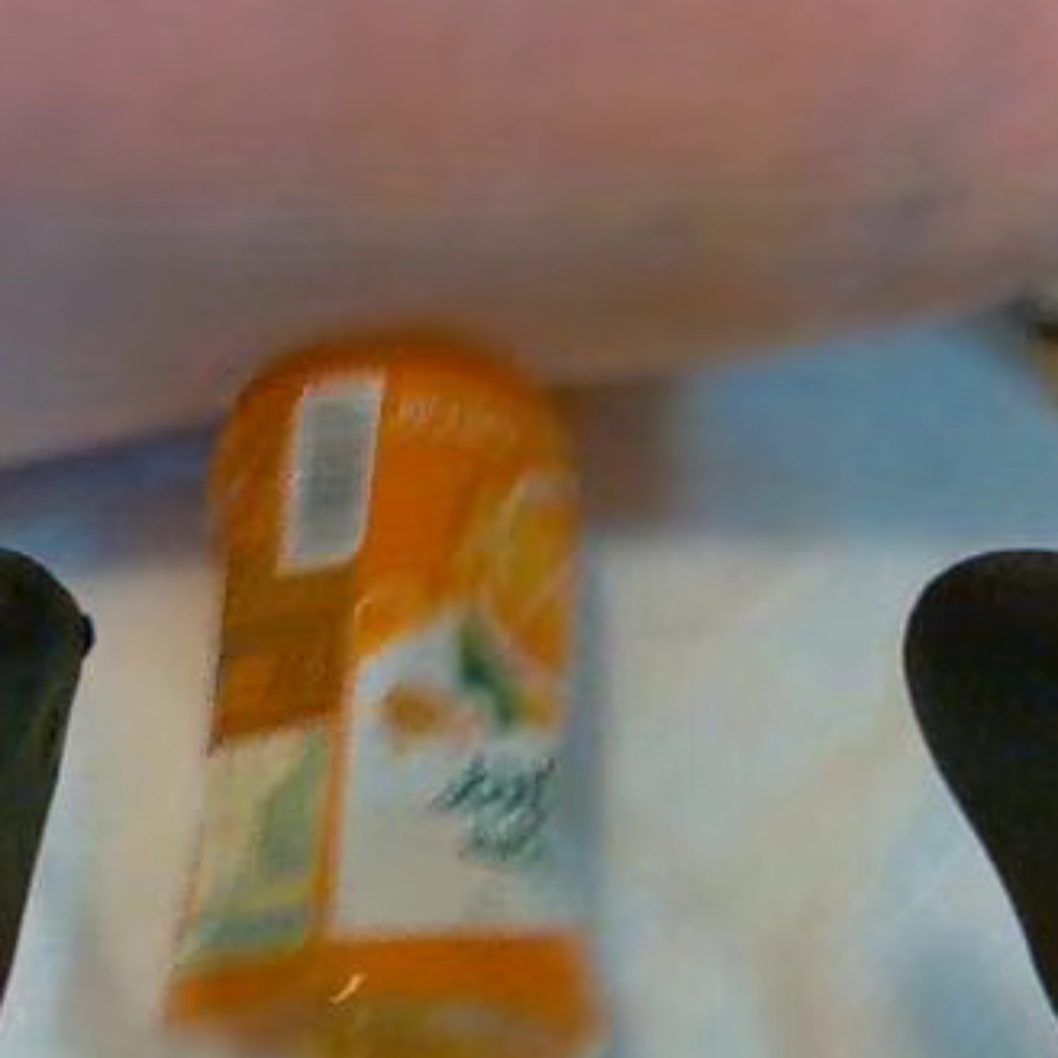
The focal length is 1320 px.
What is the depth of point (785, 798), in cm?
19.9
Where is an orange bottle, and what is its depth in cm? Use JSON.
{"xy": [382, 943], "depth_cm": 14.5}
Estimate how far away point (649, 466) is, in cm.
23.9
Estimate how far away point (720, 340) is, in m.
0.176
